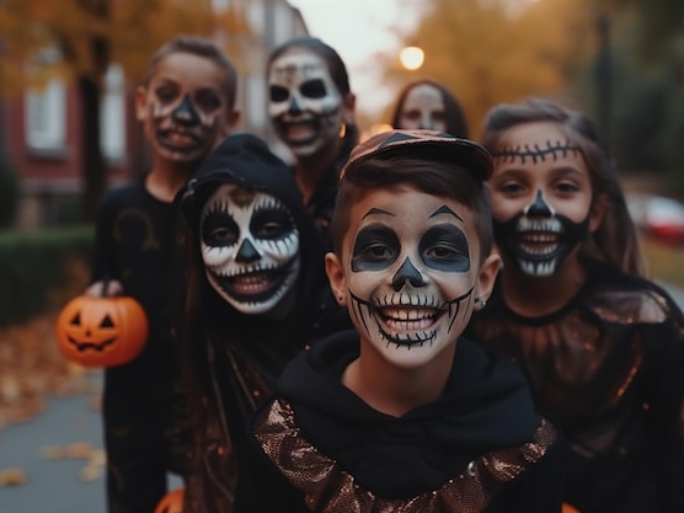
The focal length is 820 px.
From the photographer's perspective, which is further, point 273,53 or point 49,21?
point 49,21

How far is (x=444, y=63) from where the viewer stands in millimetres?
20997

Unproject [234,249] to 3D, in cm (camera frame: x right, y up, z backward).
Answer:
(-31, 2, -240)

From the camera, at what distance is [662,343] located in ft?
7.54

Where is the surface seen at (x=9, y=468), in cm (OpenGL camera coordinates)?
(-217, -138, -539)

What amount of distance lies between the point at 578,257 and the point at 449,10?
2070 centimetres

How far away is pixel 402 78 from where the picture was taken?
19.5 metres

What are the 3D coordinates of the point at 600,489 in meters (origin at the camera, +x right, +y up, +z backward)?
(0.75, -0.67, -2.37)

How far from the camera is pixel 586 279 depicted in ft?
8.25

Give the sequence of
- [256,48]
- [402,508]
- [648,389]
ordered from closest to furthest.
[402,508] < [648,389] < [256,48]

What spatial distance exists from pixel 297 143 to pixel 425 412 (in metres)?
1.55

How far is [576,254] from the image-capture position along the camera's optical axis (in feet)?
8.29

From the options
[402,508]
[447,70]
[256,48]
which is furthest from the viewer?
[447,70]

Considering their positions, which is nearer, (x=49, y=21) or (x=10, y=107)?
(x=49, y=21)

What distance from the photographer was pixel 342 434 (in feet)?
6.11

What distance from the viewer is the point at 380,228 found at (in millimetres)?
1806

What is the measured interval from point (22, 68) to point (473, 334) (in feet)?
30.5

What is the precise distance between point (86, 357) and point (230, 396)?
84 centimetres

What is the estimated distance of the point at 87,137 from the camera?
37.4 feet

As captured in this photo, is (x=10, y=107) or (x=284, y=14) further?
(x=10, y=107)

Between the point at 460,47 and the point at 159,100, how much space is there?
1991 cm

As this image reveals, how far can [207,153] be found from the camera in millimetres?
3092

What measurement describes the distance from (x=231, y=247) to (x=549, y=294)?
3.18ft
